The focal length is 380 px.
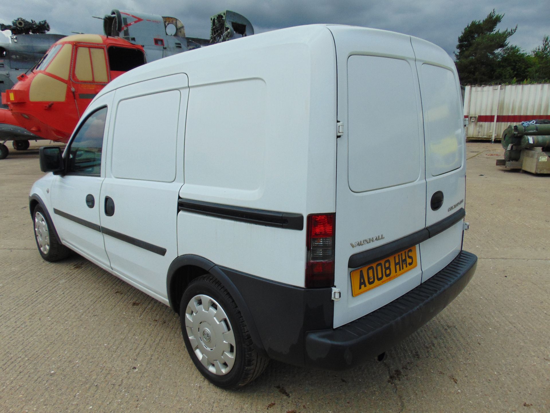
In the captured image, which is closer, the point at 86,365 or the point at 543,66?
the point at 86,365

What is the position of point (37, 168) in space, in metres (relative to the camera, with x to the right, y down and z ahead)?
(-7.35, -1.17, 11.69)

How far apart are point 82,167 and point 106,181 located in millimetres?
583

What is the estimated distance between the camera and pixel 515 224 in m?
5.46

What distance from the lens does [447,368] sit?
8.11 ft

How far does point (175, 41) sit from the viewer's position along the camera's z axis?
1236cm

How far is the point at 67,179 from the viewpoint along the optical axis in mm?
3510

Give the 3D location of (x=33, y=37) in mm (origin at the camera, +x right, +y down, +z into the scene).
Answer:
(-12227, -8541, 19125)

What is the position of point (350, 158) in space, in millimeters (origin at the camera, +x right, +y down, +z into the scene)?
(356, -227, 1785)

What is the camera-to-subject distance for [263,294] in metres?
1.89

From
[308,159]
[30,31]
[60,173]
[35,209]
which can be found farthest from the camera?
[30,31]

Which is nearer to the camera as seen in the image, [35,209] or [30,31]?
[35,209]

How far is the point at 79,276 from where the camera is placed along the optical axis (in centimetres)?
398

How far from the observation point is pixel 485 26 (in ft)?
161

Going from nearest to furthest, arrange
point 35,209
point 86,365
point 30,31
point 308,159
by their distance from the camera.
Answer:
point 308,159 → point 86,365 → point 35,209 → point 30,31

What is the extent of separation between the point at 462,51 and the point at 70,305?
59327mm

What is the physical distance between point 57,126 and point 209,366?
9.89 meters

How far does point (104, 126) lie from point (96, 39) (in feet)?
28.5

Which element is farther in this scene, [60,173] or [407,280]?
[60,173]

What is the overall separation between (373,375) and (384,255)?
928 millimetres

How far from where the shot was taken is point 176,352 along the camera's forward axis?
2.68m

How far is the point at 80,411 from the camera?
213cm

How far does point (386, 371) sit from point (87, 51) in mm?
10584
